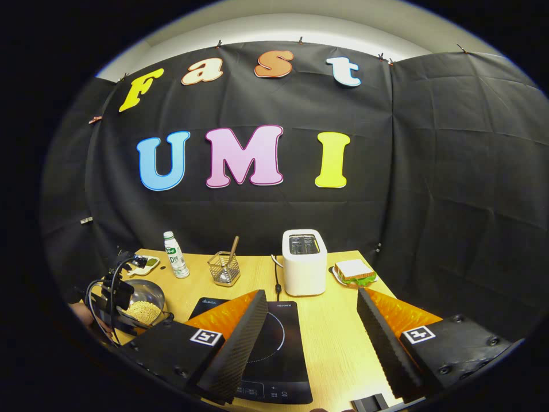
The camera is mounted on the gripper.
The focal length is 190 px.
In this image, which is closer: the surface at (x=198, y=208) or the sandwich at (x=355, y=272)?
sandwich at (x=355, y=272)
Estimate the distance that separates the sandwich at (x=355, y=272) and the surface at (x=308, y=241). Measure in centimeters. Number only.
20.5
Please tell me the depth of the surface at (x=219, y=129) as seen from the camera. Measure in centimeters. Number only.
84.1
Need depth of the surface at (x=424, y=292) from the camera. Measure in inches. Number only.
25.7
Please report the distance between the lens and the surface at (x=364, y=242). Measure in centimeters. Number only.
101.5
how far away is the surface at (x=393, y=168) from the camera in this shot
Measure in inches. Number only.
36.0
